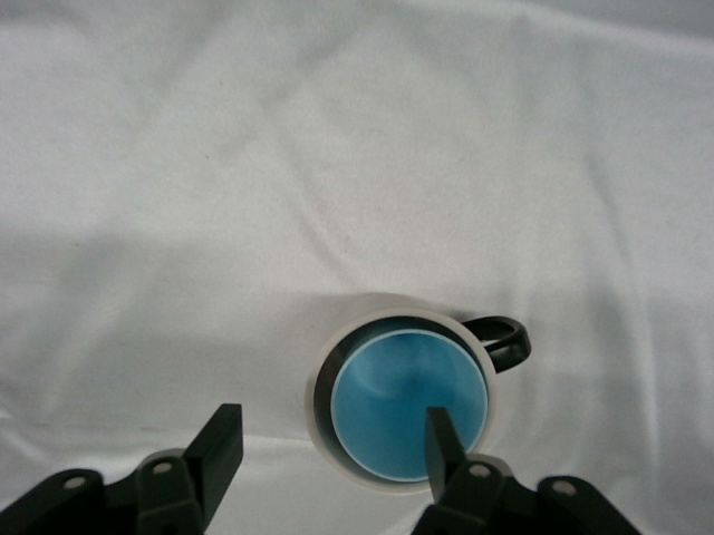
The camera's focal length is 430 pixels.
* **the point at 355,184 camera depth:** 27 centimeters.
* **Euclidean the point at 199,329–the blue cup located at 402,401:** 14 centimeters.
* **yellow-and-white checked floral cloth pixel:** Can't see any yellow-and-white checked floral cloth.
